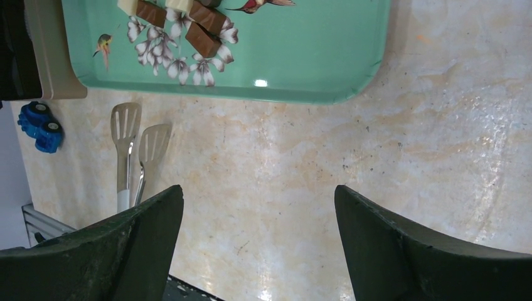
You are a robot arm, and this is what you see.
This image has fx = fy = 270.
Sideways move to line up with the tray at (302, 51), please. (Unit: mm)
right 37mm
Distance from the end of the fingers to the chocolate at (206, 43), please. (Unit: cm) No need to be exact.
around 20cm
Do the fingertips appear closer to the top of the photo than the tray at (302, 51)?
no
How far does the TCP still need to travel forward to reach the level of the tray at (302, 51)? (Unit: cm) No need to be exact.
around 15cm
